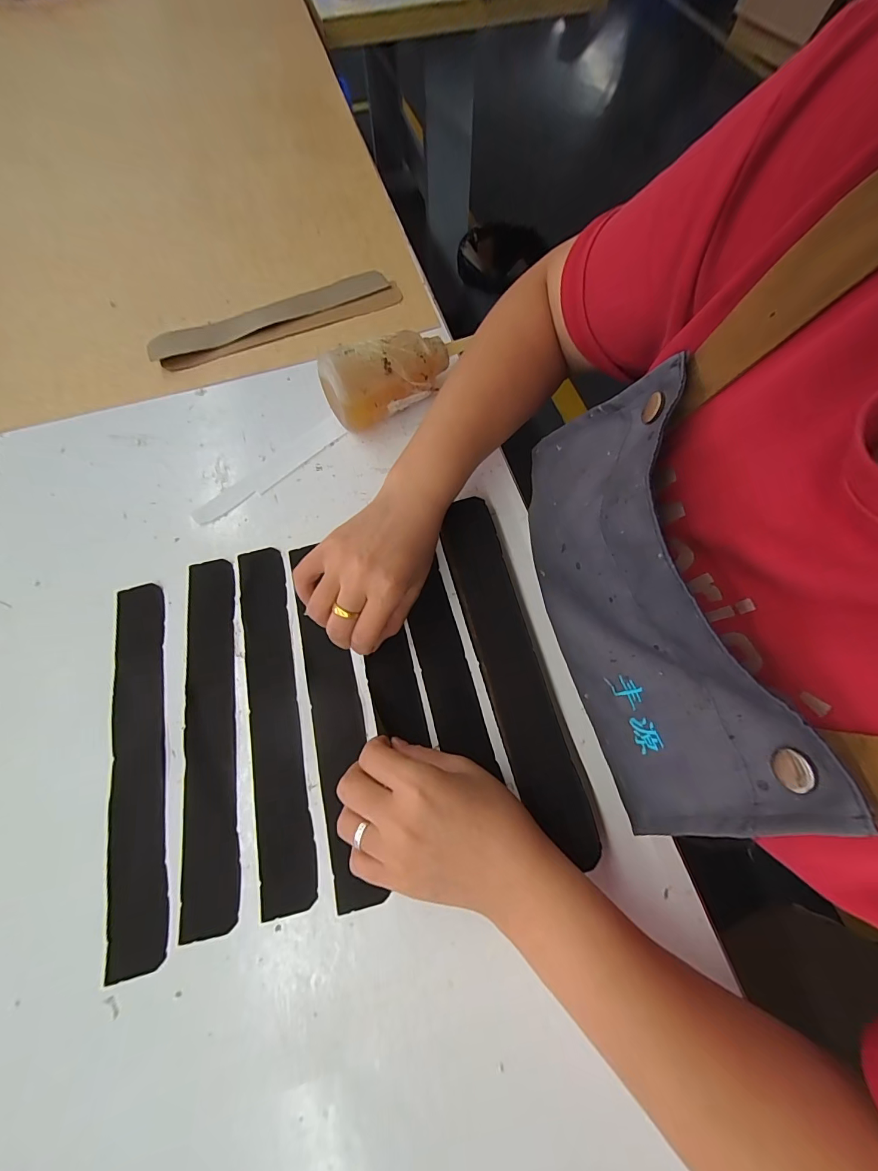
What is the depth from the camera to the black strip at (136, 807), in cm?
30.3
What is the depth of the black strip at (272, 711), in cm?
31.1
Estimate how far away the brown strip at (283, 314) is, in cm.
45.8
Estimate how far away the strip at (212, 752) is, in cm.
30.8
